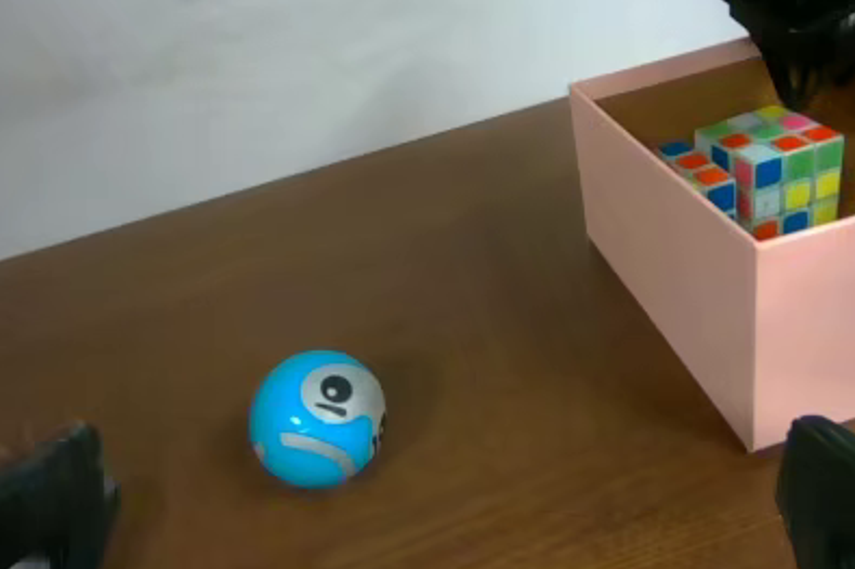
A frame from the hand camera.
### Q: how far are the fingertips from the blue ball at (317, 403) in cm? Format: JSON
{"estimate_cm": 20.2}

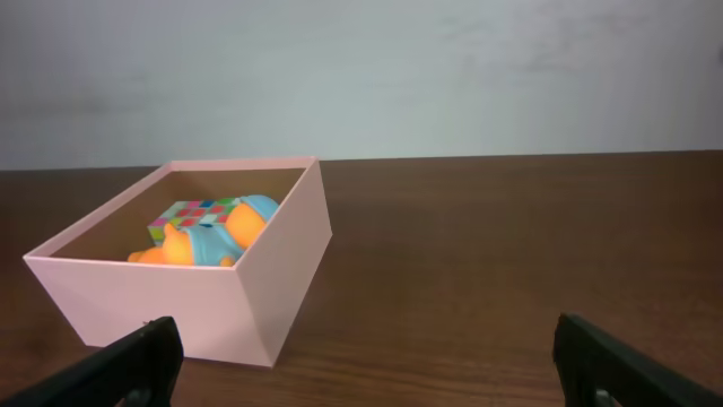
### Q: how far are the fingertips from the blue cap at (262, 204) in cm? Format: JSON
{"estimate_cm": 24.0}

